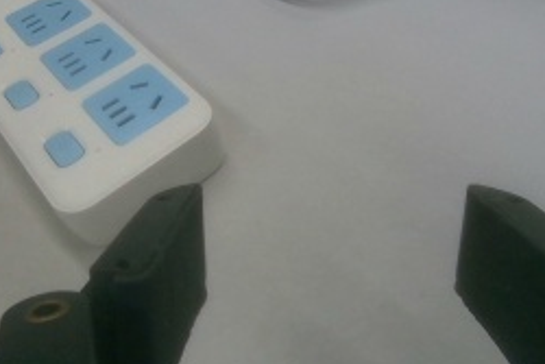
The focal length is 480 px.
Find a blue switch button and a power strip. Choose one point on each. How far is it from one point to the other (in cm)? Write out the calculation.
Blue switch button: pixel (66, 151), depth ~ 18.3 cm
Power strip: pixel (103, 125), depth ~ 18.9 cm
Difference in the image plane ~ 1.6 cm
Depth difference = 18.9 - 18.3 = 0.6 cm
Straight-line distance = sqrt(difference in the image plane**2 + depth difference**2) = sqrt(1.6**2 + 0.6**2) = 1.7 cm
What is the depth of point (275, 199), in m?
0.20
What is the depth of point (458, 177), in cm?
19.9
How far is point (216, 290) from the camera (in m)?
0.18
